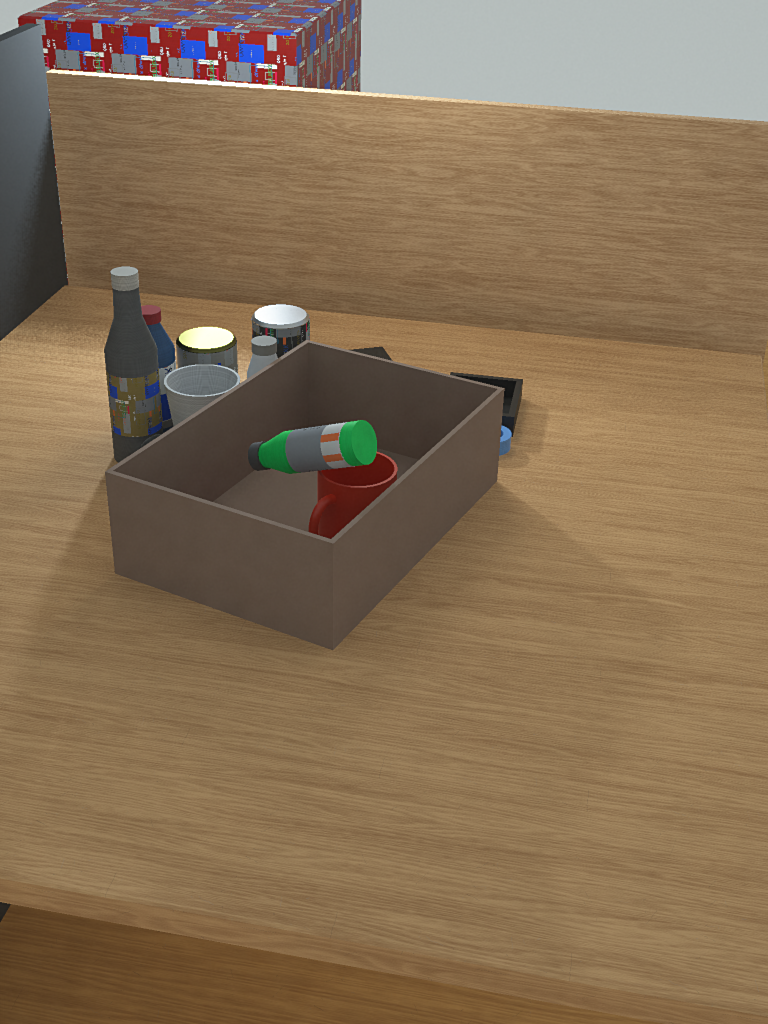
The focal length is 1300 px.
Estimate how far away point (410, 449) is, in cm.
156.2
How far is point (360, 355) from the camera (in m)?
1.536
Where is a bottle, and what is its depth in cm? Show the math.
Location: (316, 448)
Opposite edges: (309, 428), (315, 470)
Apparent span = sqrt((315 - 309)^2 + (470 - 428)^2) = 42 px
Real span: about 4.3 cm
Depth = focal length * real span / apparent span = 1300 * 4.3 / 42 = 133.1 cm
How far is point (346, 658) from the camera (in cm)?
123.0
